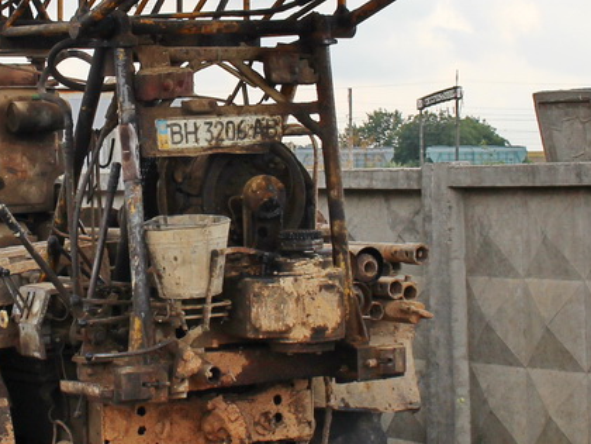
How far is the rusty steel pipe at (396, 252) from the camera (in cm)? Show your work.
Opposite edges: (364, 248), (429, 252)
Physical span ≈ 27.2 cm
Apparent span = √((429 - 364)² + (252 - 248)²) = 65 px
Focal length ≈ 1440 px
Depth = focal length · physical span / apparent span = 1440 · 27.2 / 65 = 602.6 cm
